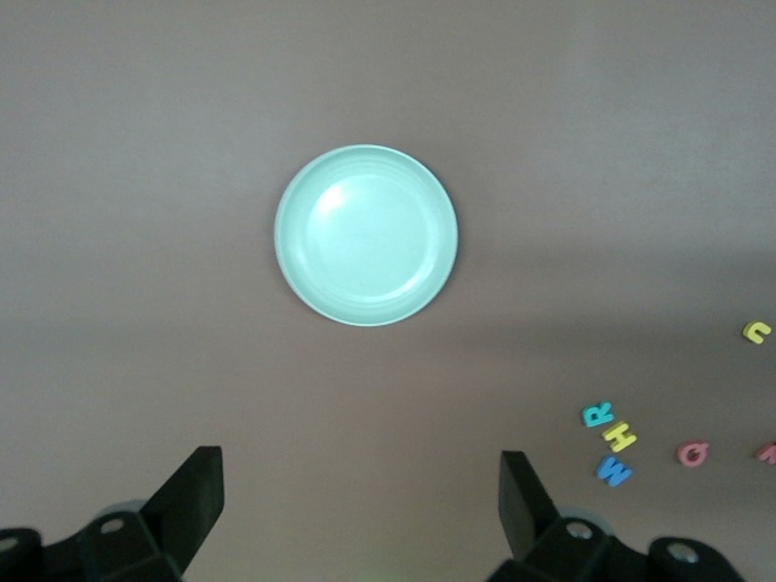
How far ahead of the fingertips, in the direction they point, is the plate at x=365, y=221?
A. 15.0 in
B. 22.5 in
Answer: A. 15.0 in
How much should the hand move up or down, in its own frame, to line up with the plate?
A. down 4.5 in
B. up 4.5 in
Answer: B. up 4.5 in
